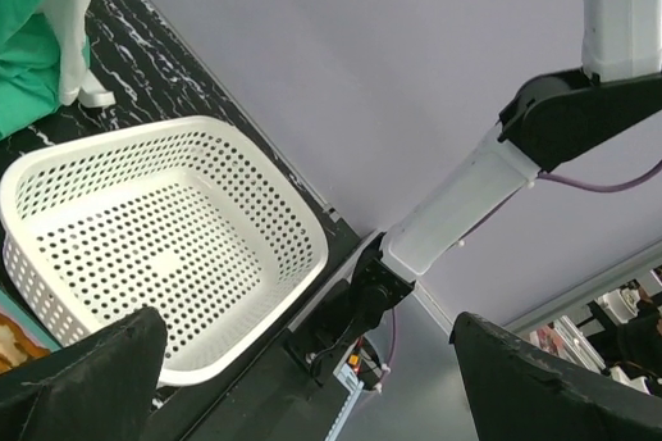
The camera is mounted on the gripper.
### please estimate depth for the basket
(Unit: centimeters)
about 59.9 centimeters

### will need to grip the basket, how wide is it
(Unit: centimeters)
about 24.2 centimeters

